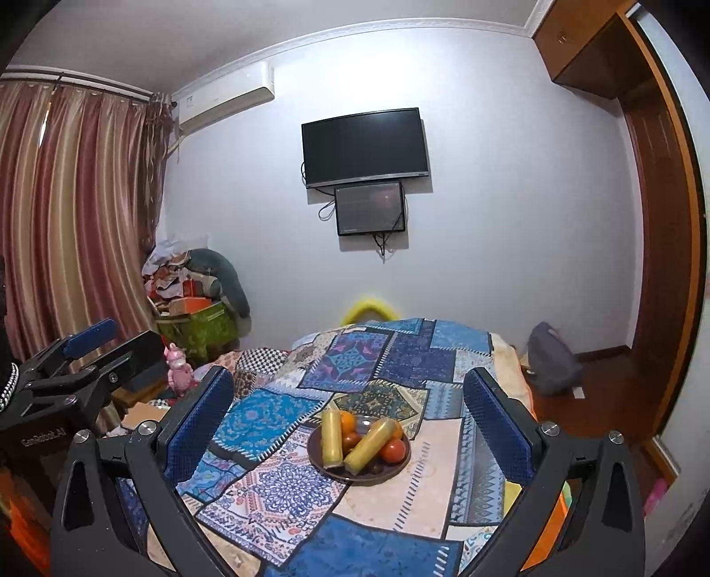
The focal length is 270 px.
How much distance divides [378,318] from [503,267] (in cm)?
85.7

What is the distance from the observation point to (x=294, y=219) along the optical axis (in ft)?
5.578

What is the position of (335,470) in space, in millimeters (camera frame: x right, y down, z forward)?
(-21, 303, 403)

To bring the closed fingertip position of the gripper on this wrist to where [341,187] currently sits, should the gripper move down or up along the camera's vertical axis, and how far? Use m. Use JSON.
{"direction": "up", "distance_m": 0.666}

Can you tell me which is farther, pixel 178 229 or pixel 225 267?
pixel 178 229

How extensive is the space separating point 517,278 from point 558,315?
439 millimetres

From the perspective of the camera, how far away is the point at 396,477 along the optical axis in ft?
1.265

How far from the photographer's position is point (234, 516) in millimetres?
280

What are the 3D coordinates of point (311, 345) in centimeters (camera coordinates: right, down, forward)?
(-13.0, 18.8, 98.3)

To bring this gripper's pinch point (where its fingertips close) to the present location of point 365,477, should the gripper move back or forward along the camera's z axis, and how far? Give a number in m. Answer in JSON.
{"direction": "forward", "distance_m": 0.251}

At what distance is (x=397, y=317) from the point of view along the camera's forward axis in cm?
169.7

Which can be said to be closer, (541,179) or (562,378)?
(562,378)

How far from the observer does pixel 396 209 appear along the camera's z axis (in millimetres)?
1475

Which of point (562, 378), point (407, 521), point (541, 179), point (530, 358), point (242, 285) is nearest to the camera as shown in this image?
point (407, 521)

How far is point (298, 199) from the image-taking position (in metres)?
1.665

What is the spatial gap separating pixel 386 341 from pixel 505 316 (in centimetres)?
111.7

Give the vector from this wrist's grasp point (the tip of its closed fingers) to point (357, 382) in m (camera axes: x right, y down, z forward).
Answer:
(0.026, 0.199, 0.577)

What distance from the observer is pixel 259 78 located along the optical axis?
1369 millimetres

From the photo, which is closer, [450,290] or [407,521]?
[407,521]

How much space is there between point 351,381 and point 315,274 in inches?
44.01

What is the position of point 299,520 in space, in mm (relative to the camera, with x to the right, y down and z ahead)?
(-70, 329, 294)

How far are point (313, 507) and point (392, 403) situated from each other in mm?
329

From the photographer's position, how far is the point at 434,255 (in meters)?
1.561

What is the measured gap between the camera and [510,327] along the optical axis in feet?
5.069

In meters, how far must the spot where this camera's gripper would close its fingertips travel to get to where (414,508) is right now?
0.354

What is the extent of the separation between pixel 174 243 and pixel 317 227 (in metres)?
1.222

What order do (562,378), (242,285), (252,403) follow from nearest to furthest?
(252,403)
(562,378)
(242,285)
